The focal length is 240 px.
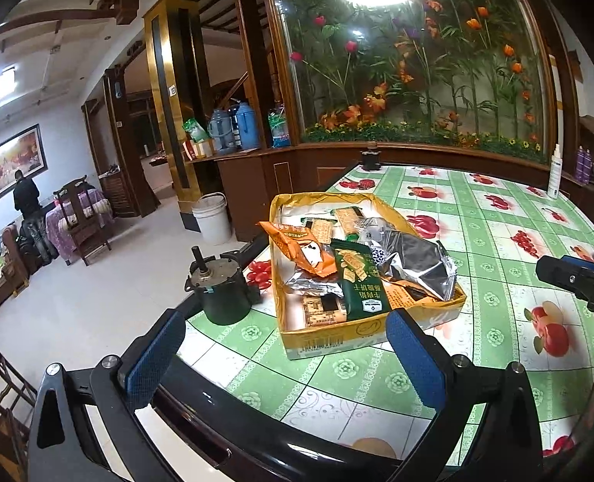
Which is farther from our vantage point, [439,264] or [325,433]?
[439,264]

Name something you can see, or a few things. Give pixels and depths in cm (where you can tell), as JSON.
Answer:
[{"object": "yellow snack box", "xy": [368, 331], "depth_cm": 18.8}, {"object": "table", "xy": [490, 227]}]

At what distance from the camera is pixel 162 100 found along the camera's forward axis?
169.2cm

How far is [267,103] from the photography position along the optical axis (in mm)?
1516

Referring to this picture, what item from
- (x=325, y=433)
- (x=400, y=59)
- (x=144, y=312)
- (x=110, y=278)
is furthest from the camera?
(x=110, y=278)

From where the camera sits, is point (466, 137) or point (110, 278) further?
point (110, 278)

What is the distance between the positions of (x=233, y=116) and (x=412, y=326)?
1.85 m

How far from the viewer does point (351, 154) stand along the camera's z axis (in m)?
1.39

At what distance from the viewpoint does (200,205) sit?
6.562 feet

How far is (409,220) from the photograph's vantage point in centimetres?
39.8

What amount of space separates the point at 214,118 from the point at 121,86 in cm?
253.8

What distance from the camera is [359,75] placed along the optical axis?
1.17 metres

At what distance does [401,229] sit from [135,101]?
464.5 cm

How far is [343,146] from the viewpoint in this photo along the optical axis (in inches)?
54.17

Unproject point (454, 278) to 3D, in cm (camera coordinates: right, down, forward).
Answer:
(15.9, 3.8, 20.2)

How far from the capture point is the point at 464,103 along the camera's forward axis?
0.98 meters

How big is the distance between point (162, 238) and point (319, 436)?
8.578 feet

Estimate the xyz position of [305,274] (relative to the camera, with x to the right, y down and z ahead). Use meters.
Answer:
(0.008, 0.032, 0.224)
